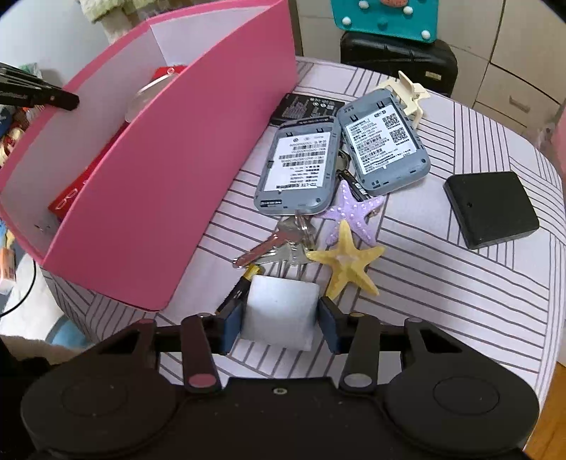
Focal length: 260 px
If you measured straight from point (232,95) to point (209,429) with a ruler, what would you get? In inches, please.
about 7.6 inches
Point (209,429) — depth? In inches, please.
about 1.7 inches
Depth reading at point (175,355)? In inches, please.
about 6.6 inches
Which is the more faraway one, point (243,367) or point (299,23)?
point (299,23)
